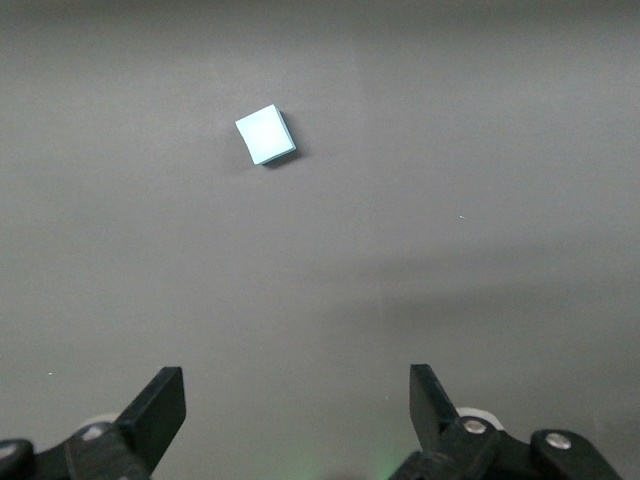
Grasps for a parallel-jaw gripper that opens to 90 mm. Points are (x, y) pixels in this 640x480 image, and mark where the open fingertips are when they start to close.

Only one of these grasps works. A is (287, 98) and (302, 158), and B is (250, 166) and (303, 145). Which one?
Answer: B

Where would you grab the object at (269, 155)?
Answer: [[243, 148], [292, 125]]

